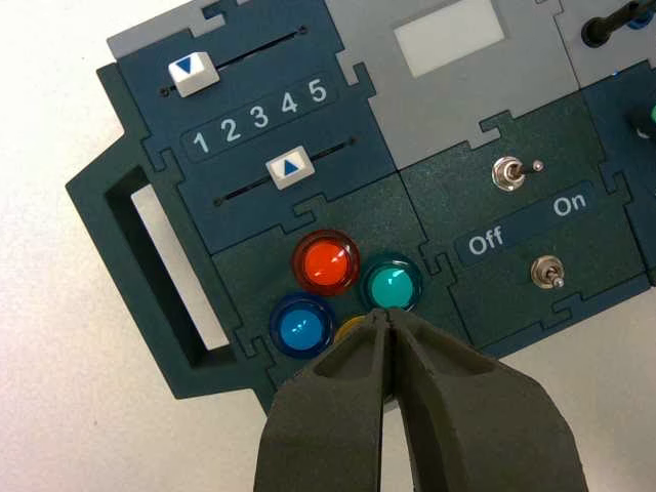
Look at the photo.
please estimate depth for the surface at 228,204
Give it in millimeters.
Looks like 213 millimeters.
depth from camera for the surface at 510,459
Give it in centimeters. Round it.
The camera is 7 centimeters from the surface at 510,459.
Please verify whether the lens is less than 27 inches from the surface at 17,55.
Yes
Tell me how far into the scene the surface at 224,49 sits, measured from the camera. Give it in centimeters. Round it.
Somewhere near 21 centimeters.
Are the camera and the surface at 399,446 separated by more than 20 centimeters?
Yes
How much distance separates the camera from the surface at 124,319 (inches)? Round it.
Roughly 12 inches.
